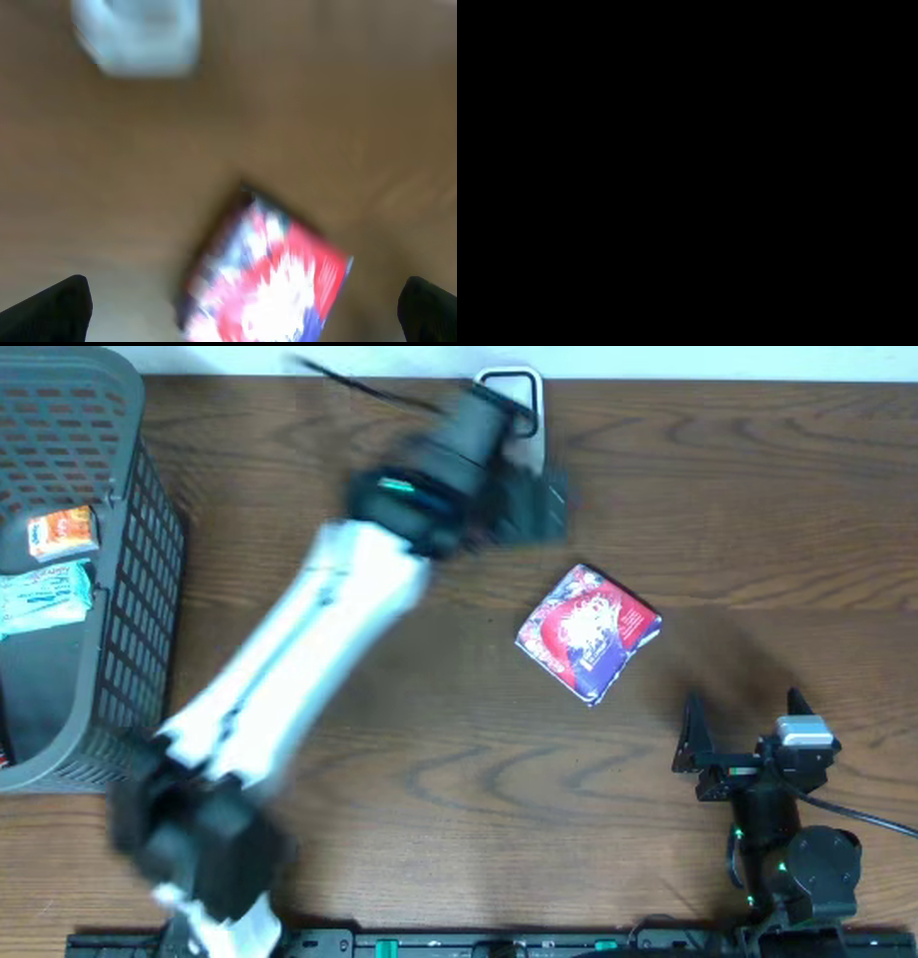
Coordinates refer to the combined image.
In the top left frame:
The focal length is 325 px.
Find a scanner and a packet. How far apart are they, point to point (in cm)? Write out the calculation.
Scanner: pixel (136, 35), depth ≈ 26.0 cm
Packet: pixel (265, 290), depth ≈ 26.4 cm
Offset across the image ≈ 23.2 cm
Depth offset = 26.4 - 26.0 = 0.4 cm
Straight-line distance = sqrt(offset across the image^2 + depth offset^2) = sqrt(23.2^2 + 0.4^2) = 23.2 cm
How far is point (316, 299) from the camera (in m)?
0.286
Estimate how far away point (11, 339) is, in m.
0.068
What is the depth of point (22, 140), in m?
0.264
